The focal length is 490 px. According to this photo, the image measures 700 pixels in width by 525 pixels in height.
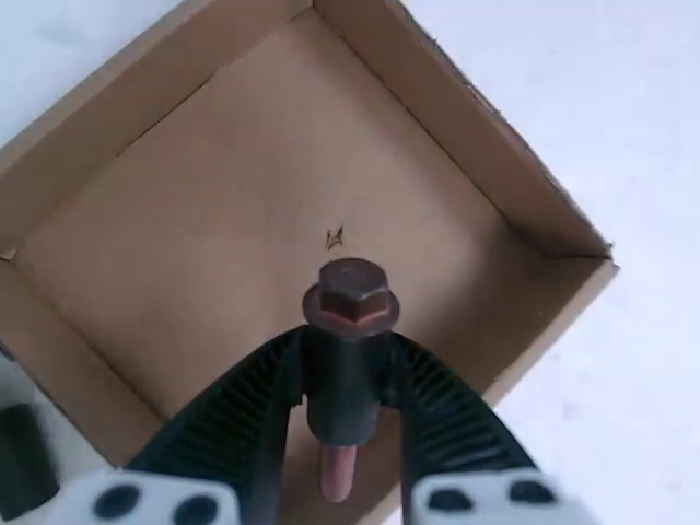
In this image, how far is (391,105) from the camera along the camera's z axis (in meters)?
0.21

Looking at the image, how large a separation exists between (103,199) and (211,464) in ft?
0.47

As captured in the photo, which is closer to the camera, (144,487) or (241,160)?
(144,487)

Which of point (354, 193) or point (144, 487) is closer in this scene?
point (144, 487)

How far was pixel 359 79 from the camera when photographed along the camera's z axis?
0.21 m

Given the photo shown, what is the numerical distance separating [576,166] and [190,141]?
0.17 meters

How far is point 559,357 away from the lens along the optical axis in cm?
21.7

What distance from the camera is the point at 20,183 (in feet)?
0.52

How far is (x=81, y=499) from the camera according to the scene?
70mm

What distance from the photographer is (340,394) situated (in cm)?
11.3

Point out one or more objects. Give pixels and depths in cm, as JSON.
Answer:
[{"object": "dark sleeve", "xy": [341, 399], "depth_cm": 11.4}, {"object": "rusty bolt", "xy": [350, 296], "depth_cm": 9.9}, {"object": "cardboard box", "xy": [220, 209], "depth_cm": 19.7}]

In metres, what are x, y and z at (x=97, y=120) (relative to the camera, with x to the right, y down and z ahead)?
(-0.087, -0.047, 0.165)

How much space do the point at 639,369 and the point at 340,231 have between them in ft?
0.48

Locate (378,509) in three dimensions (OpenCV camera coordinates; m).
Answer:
(0.006, 0.075, 0.152)

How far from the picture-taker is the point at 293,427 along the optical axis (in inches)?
7.66

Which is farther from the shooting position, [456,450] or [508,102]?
[508,102]

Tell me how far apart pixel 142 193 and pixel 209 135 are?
34mm

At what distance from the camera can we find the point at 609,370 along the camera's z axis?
220 millimetres
